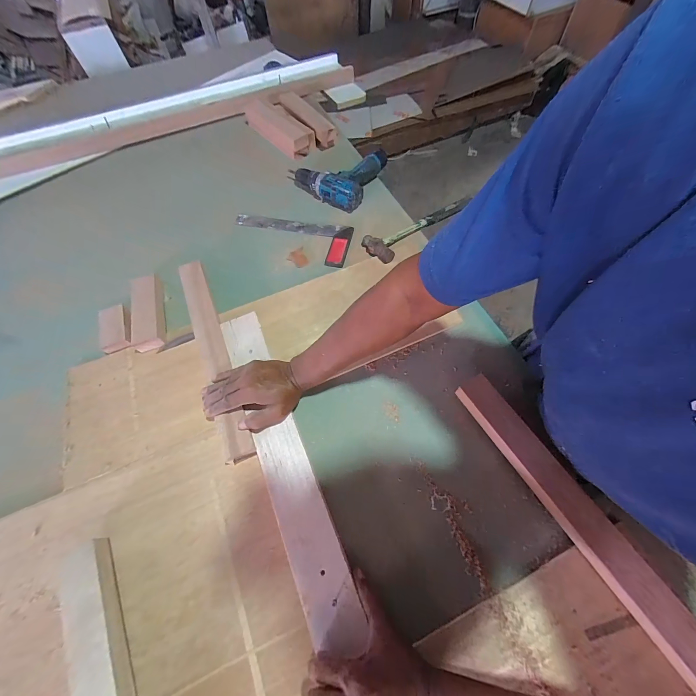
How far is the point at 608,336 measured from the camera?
0.772 ft

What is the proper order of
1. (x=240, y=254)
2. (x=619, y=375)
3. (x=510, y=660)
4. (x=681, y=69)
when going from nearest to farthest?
(x=681, y=69)
(x=619, y=375)
(x=510, y=660)
(x=240, y=254)

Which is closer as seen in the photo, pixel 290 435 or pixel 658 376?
pixel 658 376

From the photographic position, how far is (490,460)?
18.87 inches

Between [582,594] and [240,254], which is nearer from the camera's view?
[582,594]

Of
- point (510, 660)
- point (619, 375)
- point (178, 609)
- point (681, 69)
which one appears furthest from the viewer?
point (178, 609)

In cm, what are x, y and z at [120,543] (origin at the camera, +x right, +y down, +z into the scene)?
(-33.4, 28.6, 44.2)

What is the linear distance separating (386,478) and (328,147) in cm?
90.7

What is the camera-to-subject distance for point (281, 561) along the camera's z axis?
0.424 metres

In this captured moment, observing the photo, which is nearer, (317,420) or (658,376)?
(658,376)

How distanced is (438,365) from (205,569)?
482 millimetres

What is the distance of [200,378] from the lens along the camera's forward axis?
0.559m

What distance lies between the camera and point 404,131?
7.081 ft

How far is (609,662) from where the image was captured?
366 millimetres

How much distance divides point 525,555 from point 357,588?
0.238m

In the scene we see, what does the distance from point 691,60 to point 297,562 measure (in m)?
0.547

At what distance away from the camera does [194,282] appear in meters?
0.643

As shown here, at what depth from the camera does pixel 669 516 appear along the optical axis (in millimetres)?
254

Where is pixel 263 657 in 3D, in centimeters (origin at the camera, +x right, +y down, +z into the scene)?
(-10.6, 38.9, 38.0)

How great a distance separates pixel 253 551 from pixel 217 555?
52mm

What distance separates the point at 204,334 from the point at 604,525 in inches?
27.83

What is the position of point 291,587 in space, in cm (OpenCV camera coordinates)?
(-7.7, 32.5, 41.2)

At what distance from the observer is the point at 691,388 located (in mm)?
199
